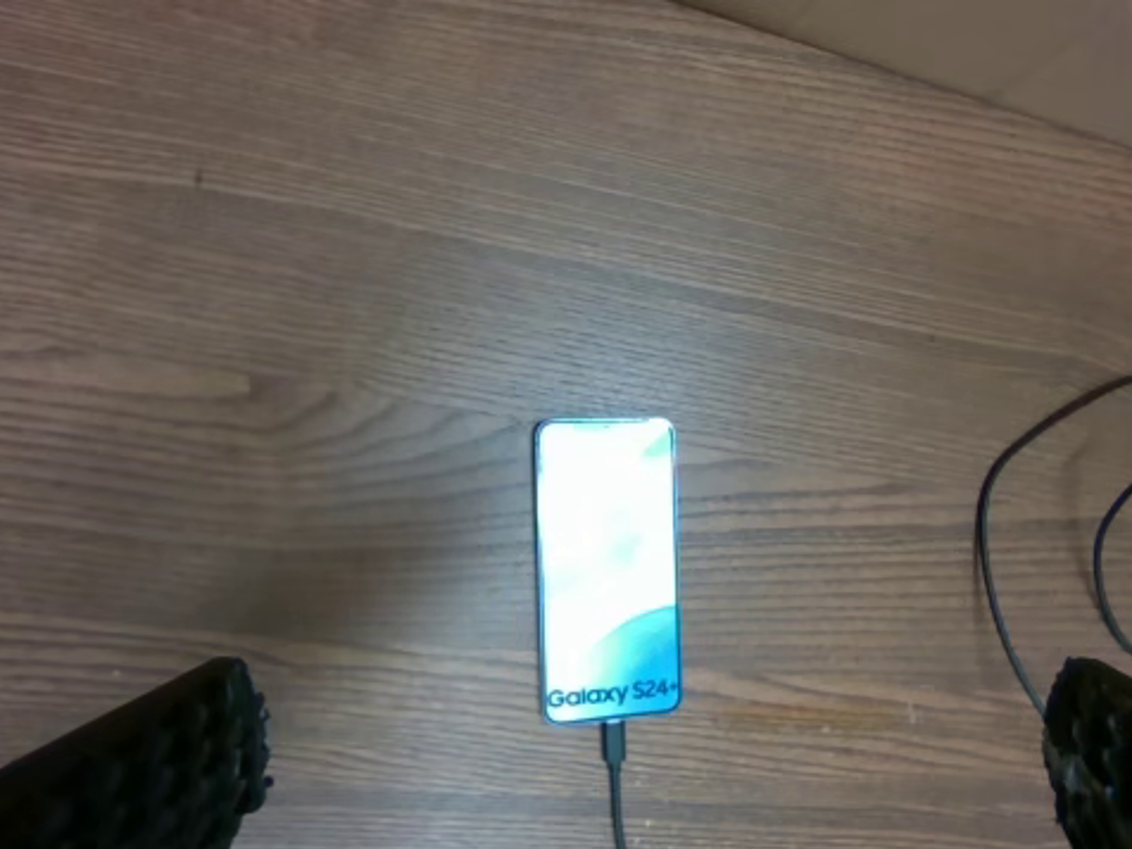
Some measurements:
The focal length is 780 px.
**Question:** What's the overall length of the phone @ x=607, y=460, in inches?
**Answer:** 6.2 inches.

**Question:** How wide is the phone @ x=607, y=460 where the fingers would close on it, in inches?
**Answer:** 2.9 inches.

